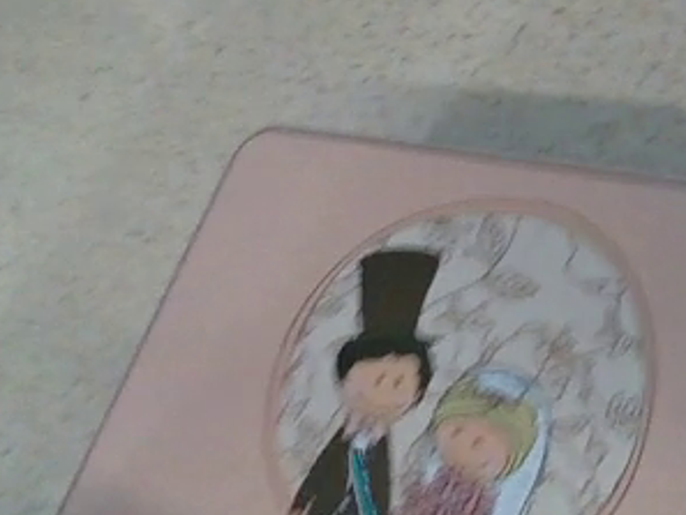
what depth is the spot at pixel 435,98 at
Options: 21.8 centimeters | 42.0 centimeters

42.0 centimeters

How far is the spot at pixel 45,479 from where the picture was taken?
Options: 68.4 centimeters | 42.9 centimeters

42.9 centimeters

What distance is the spot at pixel 481,423 from the camera at?
Options: 14.3 centimeters | 24.5 centimeters | 8.3 centimeters

24.5 centimeters

